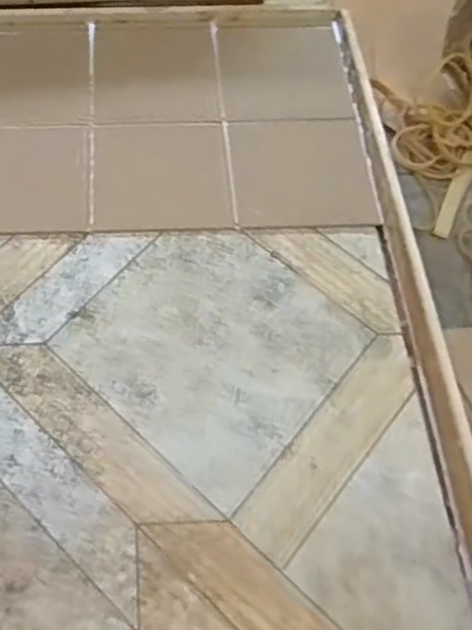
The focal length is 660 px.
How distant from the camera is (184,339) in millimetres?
459

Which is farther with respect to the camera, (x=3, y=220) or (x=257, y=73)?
(x=257, y=73)

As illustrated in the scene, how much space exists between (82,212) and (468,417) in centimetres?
29.0

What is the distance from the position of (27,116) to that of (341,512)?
0.373 m

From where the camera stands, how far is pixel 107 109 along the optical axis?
526mm

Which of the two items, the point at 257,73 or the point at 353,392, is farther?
the point at 257,73

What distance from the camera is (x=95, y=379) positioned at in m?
0.439

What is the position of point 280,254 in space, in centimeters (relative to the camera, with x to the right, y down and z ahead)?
(3.0, -4.7, 49.2)

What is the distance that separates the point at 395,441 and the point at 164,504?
0.495ft

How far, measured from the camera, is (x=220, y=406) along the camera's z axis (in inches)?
17.53

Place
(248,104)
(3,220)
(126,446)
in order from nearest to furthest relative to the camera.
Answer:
(126,446)
(3,220)
(248,104)

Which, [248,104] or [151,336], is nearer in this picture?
[151,336]

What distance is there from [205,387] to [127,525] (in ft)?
0.320

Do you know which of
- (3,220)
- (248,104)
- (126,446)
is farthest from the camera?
(248,104)

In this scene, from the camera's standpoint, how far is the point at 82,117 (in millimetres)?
518

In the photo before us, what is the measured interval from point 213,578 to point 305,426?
4.18 inches

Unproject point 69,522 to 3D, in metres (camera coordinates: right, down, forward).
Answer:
(-0.101, 0.120, 0.402)

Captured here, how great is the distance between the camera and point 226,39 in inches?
22.38

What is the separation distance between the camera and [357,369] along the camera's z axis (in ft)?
1.526

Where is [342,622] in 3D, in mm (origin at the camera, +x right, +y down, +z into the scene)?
(54, 165, 407)

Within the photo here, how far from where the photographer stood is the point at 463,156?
0.540 m

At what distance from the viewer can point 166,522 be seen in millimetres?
411

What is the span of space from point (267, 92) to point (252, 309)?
20.4 centimetres
